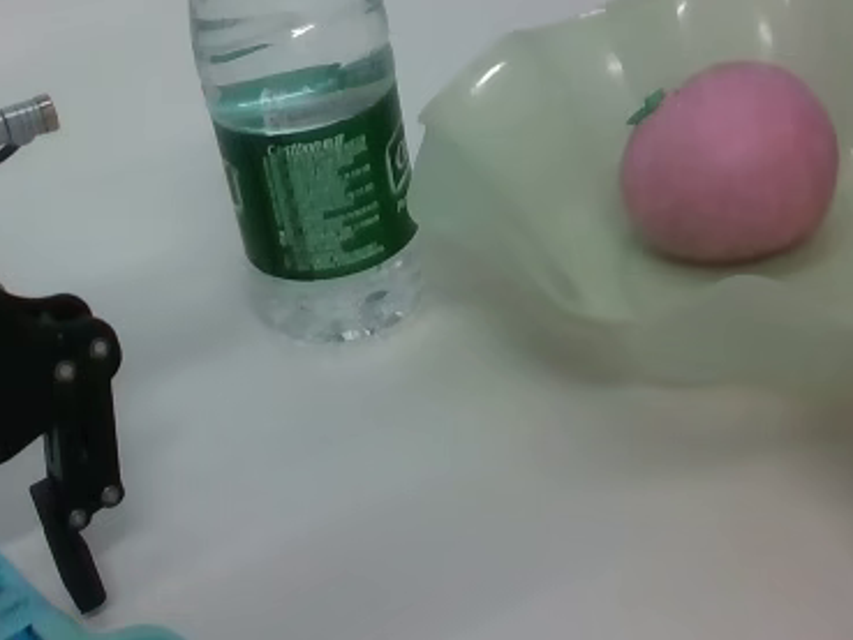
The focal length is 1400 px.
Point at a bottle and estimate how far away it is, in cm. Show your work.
Pixel: (301, 75)
Edges: (199, 78), (389, 30)
Apparent size = √((389 - 199)² + (78 - 30)²) = 196 px
Actual size ≈ 5.9 cm
Distance = focal length · actual size / apparent size = 1400 · 5.9 / 196 = 42.1 cm
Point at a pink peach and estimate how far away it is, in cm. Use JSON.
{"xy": [729, 160], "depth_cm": 42.2}
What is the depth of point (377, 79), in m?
0.419
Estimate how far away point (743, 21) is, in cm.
50.3
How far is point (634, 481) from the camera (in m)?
0.380
